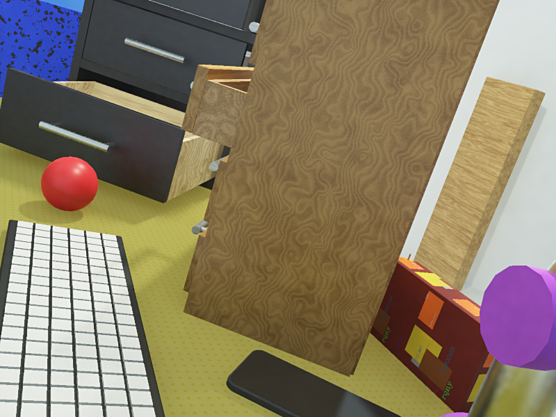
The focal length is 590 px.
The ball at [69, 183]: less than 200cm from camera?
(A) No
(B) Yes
B
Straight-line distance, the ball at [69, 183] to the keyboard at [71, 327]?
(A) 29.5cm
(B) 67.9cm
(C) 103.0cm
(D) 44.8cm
A
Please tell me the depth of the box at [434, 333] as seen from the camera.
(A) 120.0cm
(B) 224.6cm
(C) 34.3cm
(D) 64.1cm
D
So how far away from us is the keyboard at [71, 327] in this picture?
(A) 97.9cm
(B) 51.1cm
B
